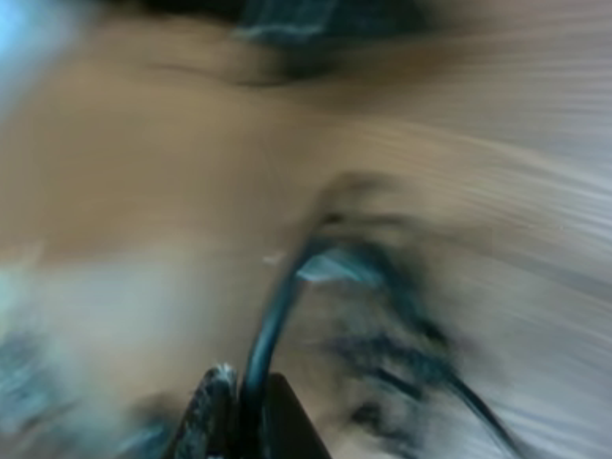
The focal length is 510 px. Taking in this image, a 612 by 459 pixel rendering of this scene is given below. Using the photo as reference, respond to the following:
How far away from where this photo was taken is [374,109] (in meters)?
0.448

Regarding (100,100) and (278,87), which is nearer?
(278,87)

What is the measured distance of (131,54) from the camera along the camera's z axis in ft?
2.190

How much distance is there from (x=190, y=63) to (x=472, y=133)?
352mm

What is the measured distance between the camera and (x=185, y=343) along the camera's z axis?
0.587 meters

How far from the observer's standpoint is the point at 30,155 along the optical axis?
0.799m

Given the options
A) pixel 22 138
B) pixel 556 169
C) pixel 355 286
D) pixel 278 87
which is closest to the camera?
pixel 556 169

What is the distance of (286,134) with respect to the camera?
50.6cm

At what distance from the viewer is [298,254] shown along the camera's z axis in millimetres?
493

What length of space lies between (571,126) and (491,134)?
52 mm

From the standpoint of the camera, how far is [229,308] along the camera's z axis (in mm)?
547

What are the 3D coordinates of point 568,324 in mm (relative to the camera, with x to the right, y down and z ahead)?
(174, 63, 361)

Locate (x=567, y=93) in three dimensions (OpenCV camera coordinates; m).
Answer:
(0.177, -0.093, 0.363)

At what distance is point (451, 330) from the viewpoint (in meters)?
0.406

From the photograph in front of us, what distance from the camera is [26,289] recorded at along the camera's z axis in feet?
2.695

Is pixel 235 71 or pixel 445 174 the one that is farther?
pixel 235 71

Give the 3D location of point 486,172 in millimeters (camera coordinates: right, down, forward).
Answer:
(133, -43, 393)

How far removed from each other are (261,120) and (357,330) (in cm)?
23.1

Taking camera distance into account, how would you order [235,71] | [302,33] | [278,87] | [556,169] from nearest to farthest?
[302,33] → [556,169] → [278,87] → [235,71]

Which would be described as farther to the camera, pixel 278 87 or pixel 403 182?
pixel 278 87

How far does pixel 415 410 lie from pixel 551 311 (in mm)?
130

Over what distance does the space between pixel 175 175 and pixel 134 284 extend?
0.156 metres

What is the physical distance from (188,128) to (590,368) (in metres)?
0.455
